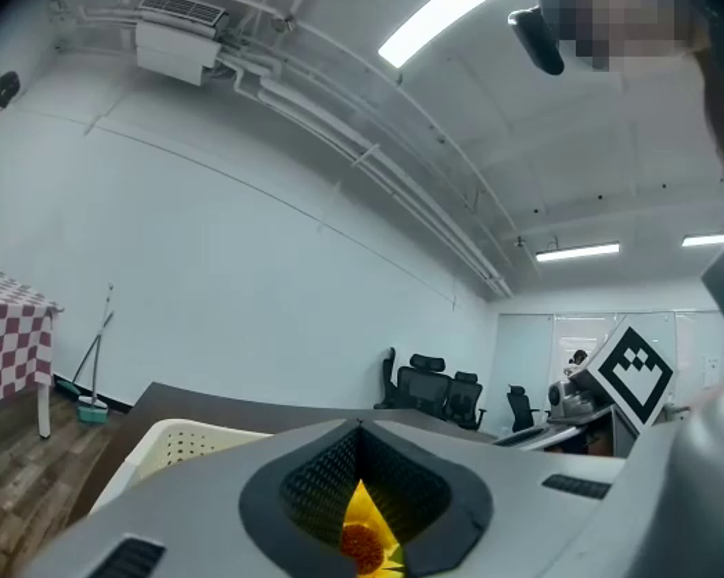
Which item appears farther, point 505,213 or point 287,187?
point 505,213

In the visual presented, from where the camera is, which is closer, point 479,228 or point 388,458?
point 388,458

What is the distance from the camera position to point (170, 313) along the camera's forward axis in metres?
1.185

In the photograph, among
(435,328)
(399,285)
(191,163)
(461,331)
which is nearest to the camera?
(191,163)

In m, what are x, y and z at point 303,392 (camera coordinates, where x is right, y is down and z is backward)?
(-0.516, 0.900, -1.661)

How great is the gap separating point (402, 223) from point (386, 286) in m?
0.881

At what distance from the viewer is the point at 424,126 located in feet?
7.032

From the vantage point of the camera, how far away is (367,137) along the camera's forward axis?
221.6 cm

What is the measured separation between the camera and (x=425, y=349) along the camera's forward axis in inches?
101.54

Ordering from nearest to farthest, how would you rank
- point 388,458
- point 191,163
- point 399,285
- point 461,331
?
point 388,458 < point 191,163 < point 399,285 < point 461,331

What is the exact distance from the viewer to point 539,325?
9.501ft

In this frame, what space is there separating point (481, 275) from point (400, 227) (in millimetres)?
1592

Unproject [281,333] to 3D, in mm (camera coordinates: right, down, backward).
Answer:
(-664, 364, -1630)

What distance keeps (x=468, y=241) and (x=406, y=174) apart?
118.2 centimetres

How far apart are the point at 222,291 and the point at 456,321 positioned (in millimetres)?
3046

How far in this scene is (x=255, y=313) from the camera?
60.47 inches

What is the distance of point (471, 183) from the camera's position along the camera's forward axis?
2.669 meters

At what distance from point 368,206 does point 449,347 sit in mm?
2252

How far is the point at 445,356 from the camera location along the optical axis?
110.75 inches

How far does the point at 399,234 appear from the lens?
2.527 metres

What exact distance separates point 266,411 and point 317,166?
2.186 metres

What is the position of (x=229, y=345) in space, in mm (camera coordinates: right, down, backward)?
(-1013, 408, -1393)

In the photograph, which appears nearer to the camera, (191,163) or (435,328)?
(191,163)
